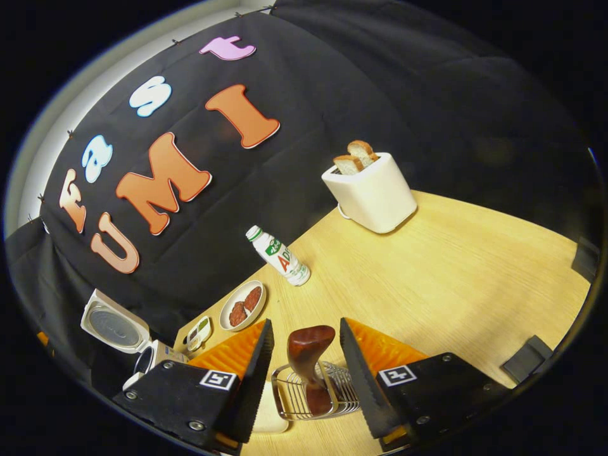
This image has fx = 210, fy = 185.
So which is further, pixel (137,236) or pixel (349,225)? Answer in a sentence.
Between pixel (137,236) and pixel (349,225), the object deeper in the scene is pixel (137,236).

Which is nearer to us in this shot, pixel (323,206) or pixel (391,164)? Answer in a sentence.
Checking pixel (323,206) against pixel (391,164), the one with less depth is pixel (391,164).

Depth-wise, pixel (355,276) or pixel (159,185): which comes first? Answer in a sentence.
Of pixel (355,276) and pixel (159,185), the one in front from the camera's view is pixel (355,276).

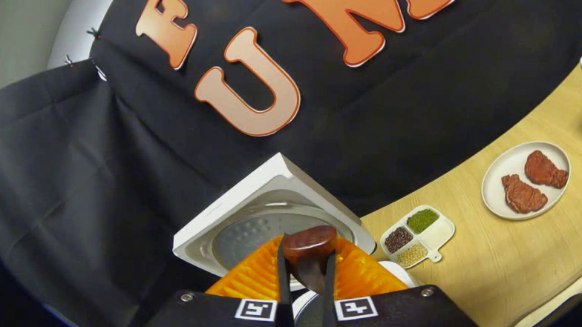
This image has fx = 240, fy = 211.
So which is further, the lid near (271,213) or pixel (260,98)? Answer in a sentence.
Between the lid near (271,213) and pixel (260,98), the object deeper in the scene is pixel (260,98).

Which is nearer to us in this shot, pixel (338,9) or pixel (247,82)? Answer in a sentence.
Checking pixel (338,9) against pixel (247,82), the one with less depth is pixel (338,9).

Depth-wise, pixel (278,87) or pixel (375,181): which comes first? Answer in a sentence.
Of pixel (278,87) and pixel (375,181), the one in front from the camera's view is pixel (278,87).

